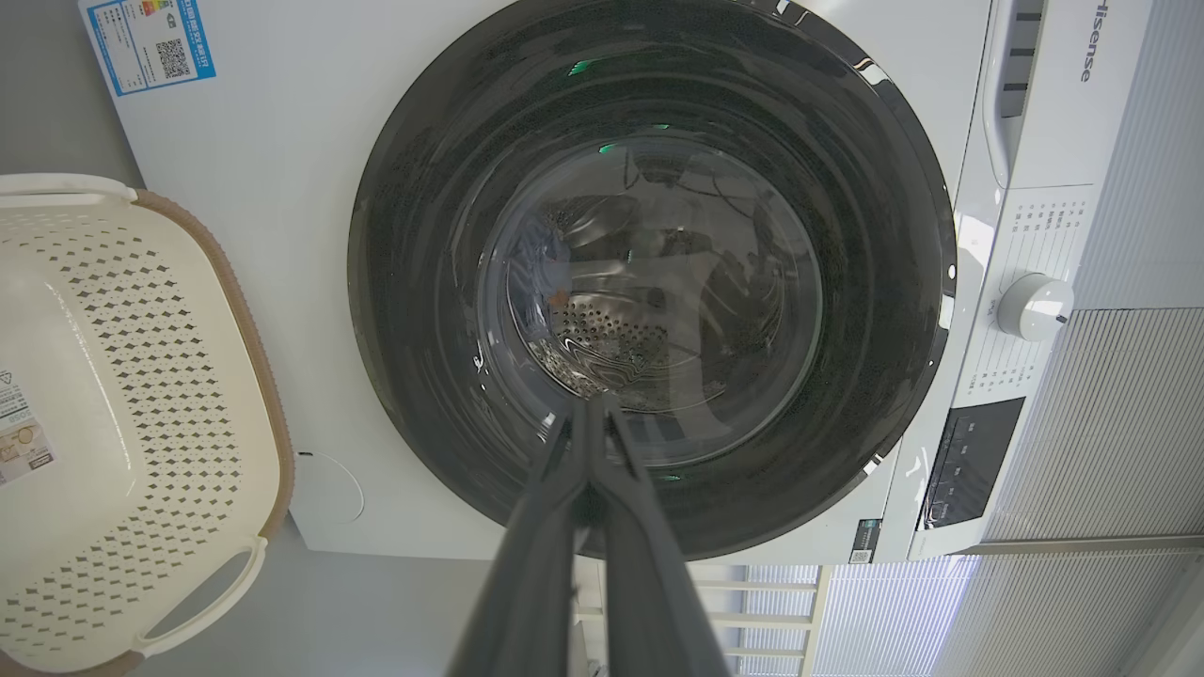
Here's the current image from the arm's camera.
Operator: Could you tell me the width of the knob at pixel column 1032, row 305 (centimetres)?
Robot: ~4.7 centimetres
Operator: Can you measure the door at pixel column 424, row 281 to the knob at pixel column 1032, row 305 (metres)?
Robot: ~0.469 metres
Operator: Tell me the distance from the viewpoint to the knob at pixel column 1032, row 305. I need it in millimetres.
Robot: ~343 millimetres
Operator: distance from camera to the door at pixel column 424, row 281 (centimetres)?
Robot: ~35.0 centimetres
